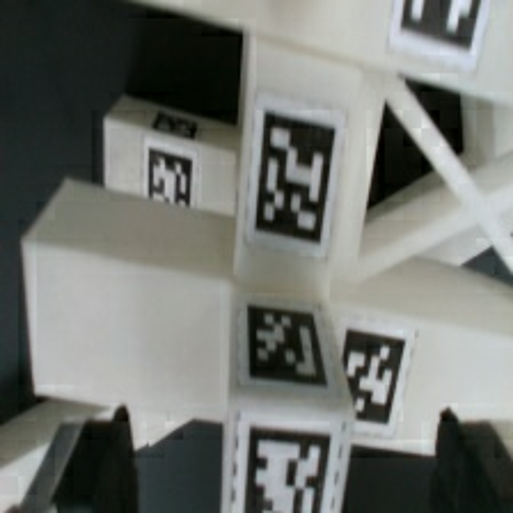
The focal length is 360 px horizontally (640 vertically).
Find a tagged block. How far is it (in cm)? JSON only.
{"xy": [291, 413], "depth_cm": 8.2}
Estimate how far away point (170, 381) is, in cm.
11.3
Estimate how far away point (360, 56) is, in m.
0.094
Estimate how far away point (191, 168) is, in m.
0.169
